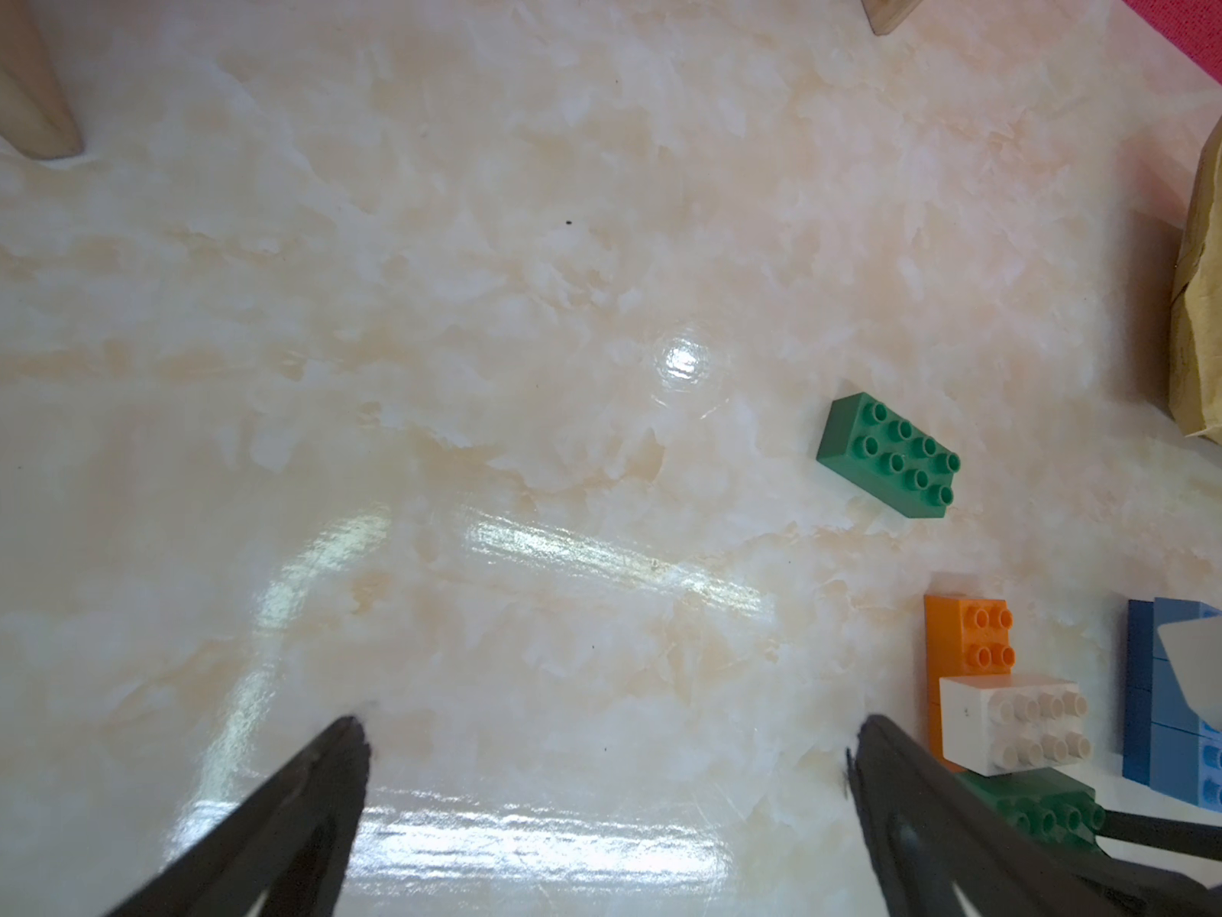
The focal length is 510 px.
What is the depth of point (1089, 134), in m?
0.362
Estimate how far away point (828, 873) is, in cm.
22.2
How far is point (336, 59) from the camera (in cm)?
19.3
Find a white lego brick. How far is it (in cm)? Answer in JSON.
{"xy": [1009, 717], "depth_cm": 22.0}
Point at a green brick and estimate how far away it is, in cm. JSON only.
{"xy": [877, 447], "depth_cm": 23.2}
